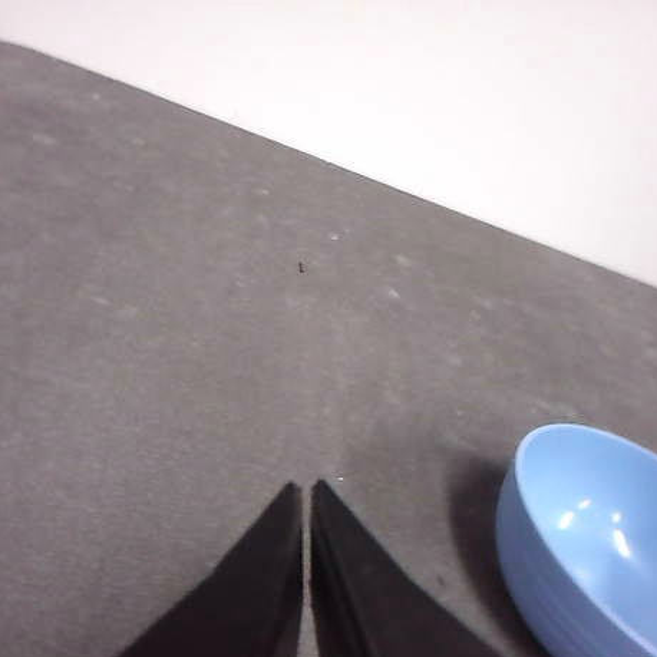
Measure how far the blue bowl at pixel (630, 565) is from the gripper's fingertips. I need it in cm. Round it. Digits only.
27
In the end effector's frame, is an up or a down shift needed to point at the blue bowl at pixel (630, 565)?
down
